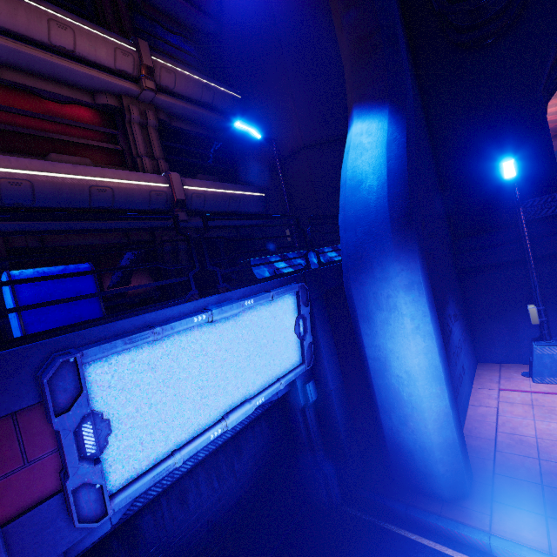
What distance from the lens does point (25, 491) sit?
247 cm

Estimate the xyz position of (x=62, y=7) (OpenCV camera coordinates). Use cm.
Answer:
(-708, -888, 912)

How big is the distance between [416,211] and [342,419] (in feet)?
14.8

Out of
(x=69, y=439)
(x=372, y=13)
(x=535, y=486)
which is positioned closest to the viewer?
(x=69, y=439)

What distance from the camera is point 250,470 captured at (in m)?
4.99

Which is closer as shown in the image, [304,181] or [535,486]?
[535,486]

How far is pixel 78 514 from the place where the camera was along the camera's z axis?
7.90 ft

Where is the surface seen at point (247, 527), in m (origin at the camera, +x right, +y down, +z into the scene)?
(-0.53, 4.26, 4.76)

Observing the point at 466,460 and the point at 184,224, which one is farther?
the point at 184,224

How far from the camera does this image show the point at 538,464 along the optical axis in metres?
5.41

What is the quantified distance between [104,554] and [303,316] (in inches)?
156

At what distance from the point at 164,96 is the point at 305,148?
570cm

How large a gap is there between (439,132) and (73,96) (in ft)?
40.3

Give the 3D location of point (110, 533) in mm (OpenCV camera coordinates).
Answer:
(-2017, 3076, 3354)

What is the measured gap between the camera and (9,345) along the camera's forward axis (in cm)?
248

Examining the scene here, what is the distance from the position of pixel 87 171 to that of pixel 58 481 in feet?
25.7

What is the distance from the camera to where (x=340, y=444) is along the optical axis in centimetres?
581

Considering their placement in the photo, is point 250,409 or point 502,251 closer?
point 250,409

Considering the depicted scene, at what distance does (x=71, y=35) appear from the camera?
8039mm

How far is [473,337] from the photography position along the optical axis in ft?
32.6

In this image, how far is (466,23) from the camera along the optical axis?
26.1ft

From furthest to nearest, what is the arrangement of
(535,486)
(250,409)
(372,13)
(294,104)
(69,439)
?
1. (294,104)
2. (372,13)
3. (535,486)
4. (250,409)
5. (69,439)

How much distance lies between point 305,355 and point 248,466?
2226mm
